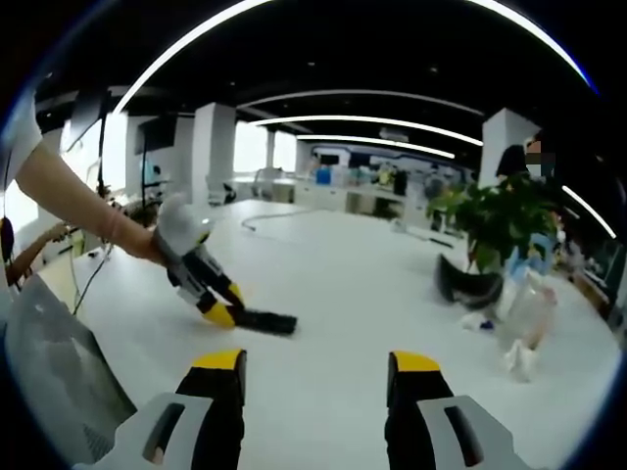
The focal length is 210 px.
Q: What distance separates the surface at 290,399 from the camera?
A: roughly 0.19 metres
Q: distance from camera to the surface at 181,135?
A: roughly 3.02 metres
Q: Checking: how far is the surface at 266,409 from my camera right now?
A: roughly 0.18 metres
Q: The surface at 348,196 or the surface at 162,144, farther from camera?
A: the surface at 348,196
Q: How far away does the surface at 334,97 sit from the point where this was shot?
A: roughly 3.07 metres
